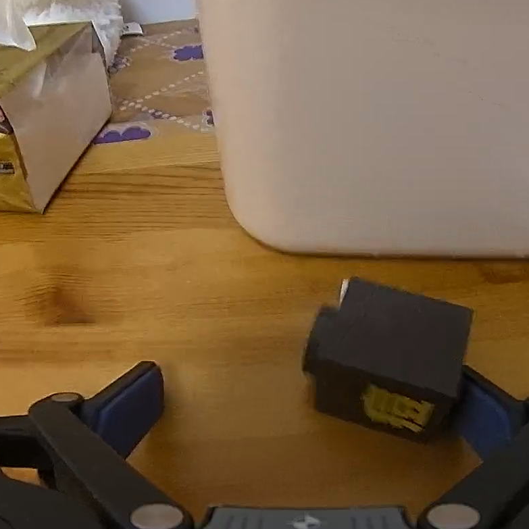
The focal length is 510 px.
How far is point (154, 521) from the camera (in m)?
0.059
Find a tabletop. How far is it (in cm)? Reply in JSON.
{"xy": [36, 296], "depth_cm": 18.4}
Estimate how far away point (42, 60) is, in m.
0.203
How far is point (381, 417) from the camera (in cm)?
13.9
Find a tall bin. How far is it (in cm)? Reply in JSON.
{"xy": [475, 113], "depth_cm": 13.8}
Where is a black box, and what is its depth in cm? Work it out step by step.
Pixel: (390, 360)
Edge pixels: (307, 338), (464, 380)
Size in pixels = sqrt((464 - 307)^2 + (380 - 338)^2) = 163 px
Real size: about 4.3 cm
Depth = focal length * real size / size in pixels = 510 * 4.3 / 163 = 13.5 cm
